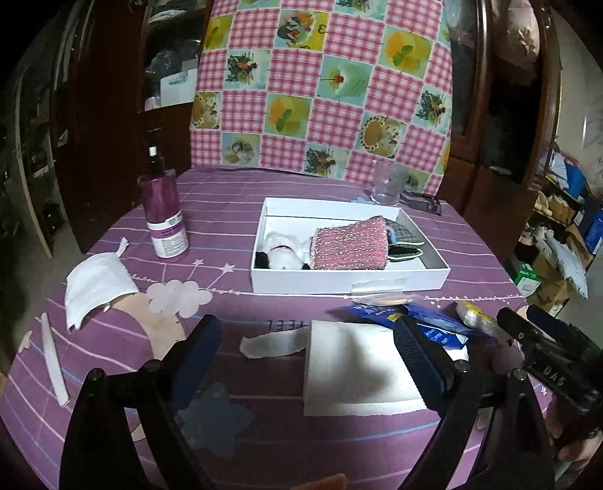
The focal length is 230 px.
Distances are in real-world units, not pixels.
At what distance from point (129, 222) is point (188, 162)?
348mm

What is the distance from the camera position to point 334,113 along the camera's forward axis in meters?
0.500

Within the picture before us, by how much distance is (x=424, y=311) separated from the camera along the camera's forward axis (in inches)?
7.74

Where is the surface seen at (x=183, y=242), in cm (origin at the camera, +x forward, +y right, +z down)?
(30.9, -18.2, -1.5)

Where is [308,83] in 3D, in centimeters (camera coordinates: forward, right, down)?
(45.3, 0.5, -41.2)

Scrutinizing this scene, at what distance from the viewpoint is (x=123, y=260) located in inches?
11.50

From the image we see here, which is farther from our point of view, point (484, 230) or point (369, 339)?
point (484, 230)

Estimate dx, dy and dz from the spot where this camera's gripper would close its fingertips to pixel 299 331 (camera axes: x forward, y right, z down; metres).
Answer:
(0.104, -0.008, 0.048)

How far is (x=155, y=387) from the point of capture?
0.053 m

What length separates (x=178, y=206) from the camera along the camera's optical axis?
282mm

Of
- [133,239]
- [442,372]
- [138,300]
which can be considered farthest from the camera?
[133,239]

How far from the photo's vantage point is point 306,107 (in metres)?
0.498

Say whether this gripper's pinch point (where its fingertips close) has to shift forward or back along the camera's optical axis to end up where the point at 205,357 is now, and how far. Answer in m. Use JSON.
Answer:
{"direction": "back", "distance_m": 0.045}

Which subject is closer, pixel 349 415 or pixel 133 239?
pixel 349 415

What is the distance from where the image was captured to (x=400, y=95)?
42.9 centimetres

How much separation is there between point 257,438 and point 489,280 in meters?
0.439

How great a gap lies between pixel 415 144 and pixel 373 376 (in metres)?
0.589

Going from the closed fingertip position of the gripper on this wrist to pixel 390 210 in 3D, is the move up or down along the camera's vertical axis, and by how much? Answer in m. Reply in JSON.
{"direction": "up", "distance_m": 0.119}

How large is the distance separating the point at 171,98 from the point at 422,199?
34.02 inches

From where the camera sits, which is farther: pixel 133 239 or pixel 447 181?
pixel 447 181

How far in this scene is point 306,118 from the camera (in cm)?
52.2

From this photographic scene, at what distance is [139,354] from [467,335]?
1.087ft

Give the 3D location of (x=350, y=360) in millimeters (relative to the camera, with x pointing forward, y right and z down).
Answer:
(152, 32, 78)

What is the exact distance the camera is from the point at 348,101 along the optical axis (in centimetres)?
47.0

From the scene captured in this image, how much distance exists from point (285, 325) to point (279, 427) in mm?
112

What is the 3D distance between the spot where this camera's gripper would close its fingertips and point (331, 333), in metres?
0.053

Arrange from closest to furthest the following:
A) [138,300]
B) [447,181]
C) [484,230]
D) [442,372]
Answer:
[442,372] < [138,300] < [447,181] < [484,230]
